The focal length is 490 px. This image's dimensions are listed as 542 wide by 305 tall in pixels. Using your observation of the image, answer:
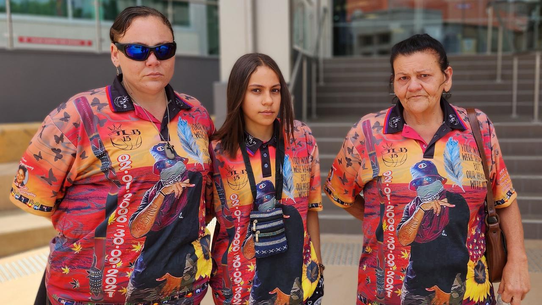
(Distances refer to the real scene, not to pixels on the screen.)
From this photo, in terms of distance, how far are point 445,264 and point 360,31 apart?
11199 mm

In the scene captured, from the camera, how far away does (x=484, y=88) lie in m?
8.00

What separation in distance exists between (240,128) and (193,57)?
7207mm

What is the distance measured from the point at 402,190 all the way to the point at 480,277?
0.46 m

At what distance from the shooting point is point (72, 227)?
5.98ft

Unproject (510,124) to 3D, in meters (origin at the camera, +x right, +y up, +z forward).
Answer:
(2.80, 0.32, 5.75)

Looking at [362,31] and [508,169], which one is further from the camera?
[362,31]

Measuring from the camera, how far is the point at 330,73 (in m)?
8.89

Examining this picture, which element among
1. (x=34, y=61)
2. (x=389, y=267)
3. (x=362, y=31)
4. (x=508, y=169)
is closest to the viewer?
(x=389, y=267)

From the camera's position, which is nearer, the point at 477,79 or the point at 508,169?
the point at 508,169

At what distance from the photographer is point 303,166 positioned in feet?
6.99

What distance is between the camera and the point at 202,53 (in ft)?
30.2

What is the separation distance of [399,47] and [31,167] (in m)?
1.50

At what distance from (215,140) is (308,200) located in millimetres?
487

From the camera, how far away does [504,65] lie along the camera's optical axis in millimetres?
8688

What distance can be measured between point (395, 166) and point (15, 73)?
6.77 meters

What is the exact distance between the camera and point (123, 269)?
5.94ft

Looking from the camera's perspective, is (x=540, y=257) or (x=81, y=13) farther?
(x=81, y=13)

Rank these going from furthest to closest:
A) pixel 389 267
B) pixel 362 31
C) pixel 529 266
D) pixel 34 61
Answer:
pixel 362 31, pixel 34 61, pixel 529 266, pixel 389 267

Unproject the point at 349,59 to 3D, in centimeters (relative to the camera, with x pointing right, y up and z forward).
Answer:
(151, 180, 951)

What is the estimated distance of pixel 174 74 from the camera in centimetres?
866

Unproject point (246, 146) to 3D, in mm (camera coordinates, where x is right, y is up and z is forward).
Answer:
(-102, 26, 2066)

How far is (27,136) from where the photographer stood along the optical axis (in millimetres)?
6352
